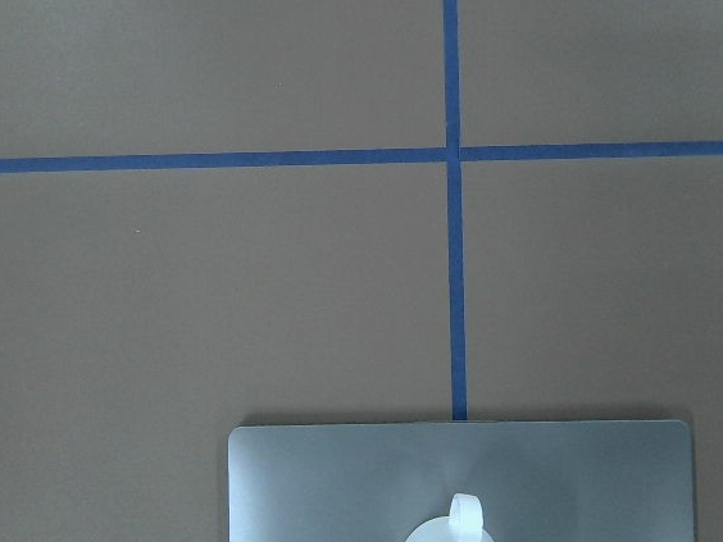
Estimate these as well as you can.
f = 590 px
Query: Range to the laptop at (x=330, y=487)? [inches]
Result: around 15.9 in
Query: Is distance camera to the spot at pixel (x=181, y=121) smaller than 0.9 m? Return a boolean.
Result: true
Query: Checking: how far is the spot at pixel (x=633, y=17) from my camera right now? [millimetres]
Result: around 411 mm
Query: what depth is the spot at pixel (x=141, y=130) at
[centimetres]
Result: around 42.2 cm
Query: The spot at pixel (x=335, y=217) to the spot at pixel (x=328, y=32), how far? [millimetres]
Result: around 131 mm
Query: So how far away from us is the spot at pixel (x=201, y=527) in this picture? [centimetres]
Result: around 41.5 cm
